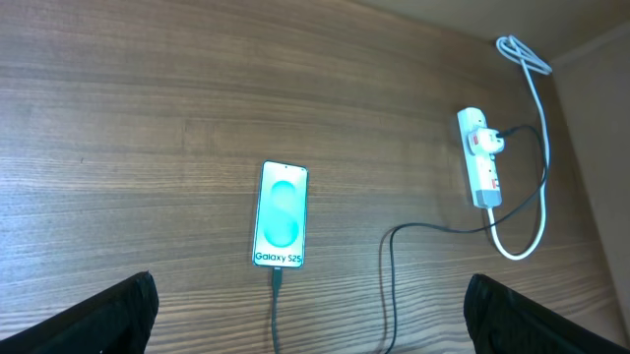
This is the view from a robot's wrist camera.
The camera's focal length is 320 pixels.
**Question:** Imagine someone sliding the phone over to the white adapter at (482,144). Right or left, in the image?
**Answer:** Right

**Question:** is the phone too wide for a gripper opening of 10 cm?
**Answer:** No

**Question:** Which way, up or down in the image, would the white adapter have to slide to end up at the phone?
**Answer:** Down

